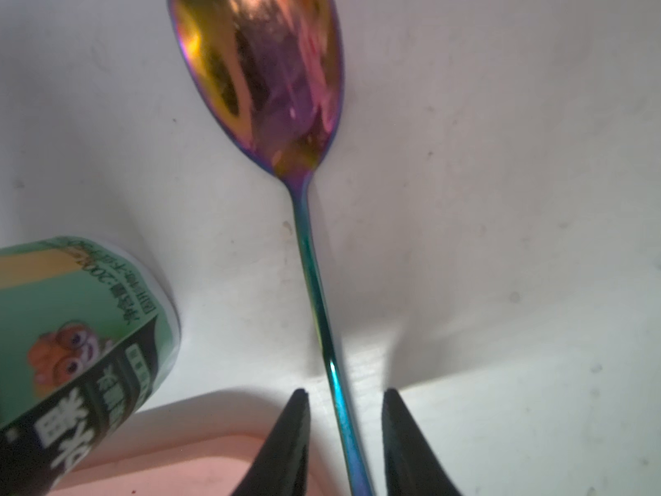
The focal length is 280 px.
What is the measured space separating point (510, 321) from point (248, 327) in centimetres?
9.0

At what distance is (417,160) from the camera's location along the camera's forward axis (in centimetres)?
7.9

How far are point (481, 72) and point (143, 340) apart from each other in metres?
0.12

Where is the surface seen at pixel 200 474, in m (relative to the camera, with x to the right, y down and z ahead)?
(-0.057, 0.093, 0.127)

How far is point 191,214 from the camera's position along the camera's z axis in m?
0.09

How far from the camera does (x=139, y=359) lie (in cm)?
8.9

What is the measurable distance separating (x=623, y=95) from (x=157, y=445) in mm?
200

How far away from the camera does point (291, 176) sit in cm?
7.9

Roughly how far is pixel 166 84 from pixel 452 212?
9.2 cm

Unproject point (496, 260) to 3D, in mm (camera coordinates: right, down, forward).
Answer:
(51, 3, 83)

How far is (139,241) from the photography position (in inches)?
3.94

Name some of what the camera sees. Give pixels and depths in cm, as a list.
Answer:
- iridescent spoon (263, 86): 7.0 cm

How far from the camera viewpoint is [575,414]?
0.299 ft

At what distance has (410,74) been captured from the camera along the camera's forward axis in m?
0.07

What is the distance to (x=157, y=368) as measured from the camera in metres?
0.10

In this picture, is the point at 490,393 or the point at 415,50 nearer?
the point at 415,50
